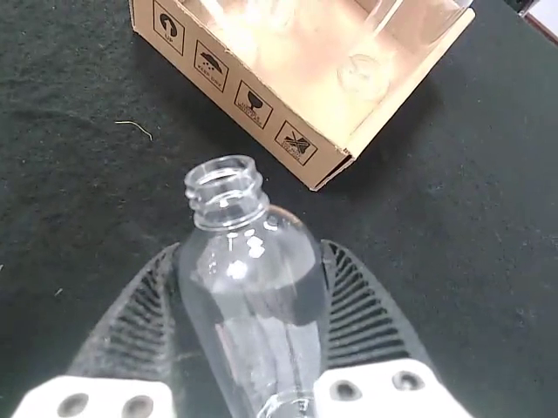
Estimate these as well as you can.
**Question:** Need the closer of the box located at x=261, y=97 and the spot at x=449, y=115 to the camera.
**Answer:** the box located at x=261, y=97

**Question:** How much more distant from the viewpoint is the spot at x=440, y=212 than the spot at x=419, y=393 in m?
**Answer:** ~0.184 m

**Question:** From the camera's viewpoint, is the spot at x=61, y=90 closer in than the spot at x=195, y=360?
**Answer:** nope

